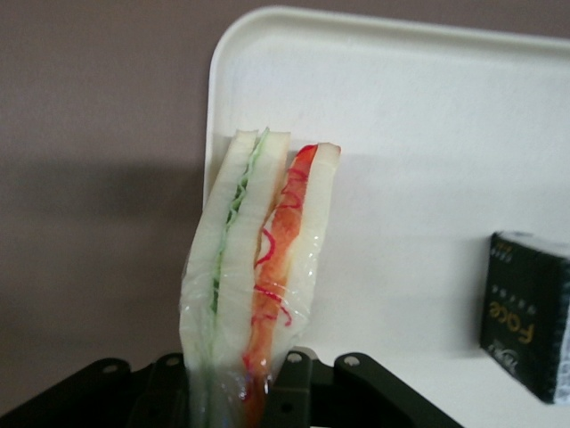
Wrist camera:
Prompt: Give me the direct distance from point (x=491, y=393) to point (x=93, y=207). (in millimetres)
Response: 269

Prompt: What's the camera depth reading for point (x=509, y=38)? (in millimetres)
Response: 182

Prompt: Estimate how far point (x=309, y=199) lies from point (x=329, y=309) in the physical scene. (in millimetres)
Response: 96

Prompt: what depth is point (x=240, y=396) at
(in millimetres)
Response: 102

